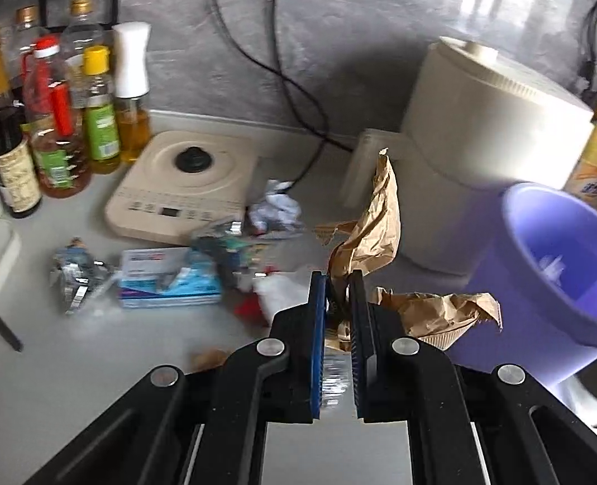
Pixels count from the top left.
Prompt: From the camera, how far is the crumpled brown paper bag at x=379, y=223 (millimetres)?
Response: The camera depth at the crumpled brown paper bag at x=379, y=223 is 133 millimetres.

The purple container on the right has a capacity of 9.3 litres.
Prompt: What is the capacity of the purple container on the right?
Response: The purple container has a capacity of 9.3 litres.

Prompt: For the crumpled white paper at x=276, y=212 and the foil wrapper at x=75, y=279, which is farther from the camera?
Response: Seen from the camera, of the crumpled white paper at x=276, y=212 and the foil wrapper at x=75, y=279 the further one is the crumpled white paper.

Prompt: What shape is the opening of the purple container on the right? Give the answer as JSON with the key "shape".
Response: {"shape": "round"}

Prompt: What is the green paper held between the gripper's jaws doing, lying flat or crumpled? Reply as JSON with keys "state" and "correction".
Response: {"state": "crumpled", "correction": "the paper is brown, not green"}

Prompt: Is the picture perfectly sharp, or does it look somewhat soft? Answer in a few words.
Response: Somewhat soft and blurry.

